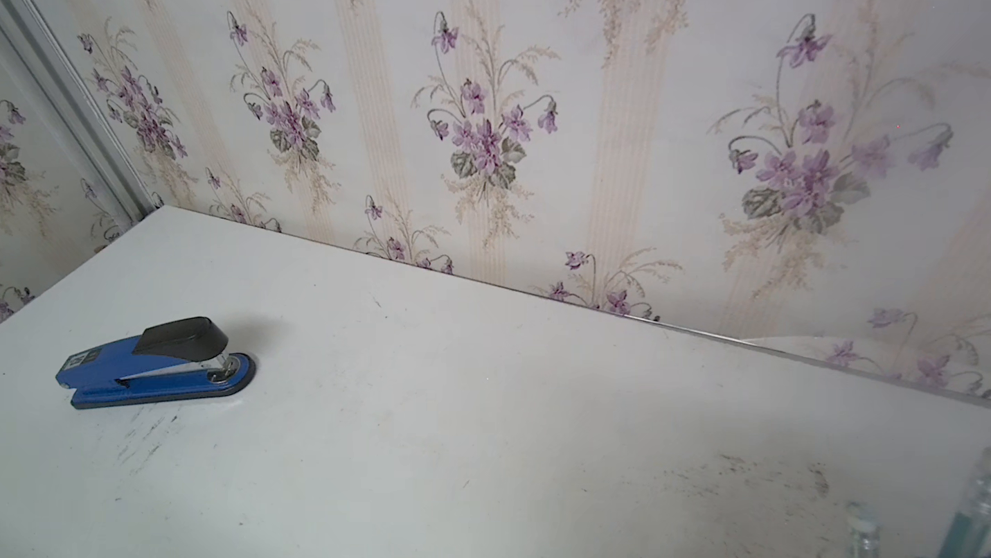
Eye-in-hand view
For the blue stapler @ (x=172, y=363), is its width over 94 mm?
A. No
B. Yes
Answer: A
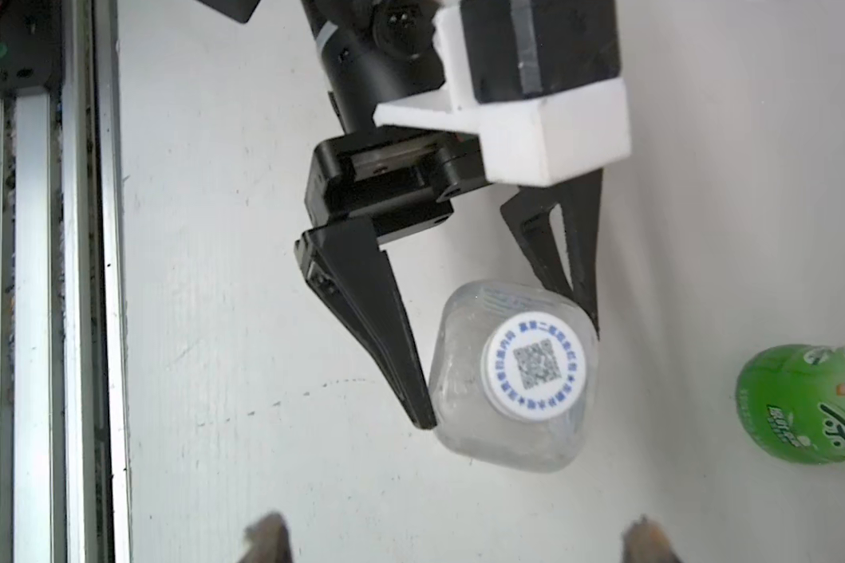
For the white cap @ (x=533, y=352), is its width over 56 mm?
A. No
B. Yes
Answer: A
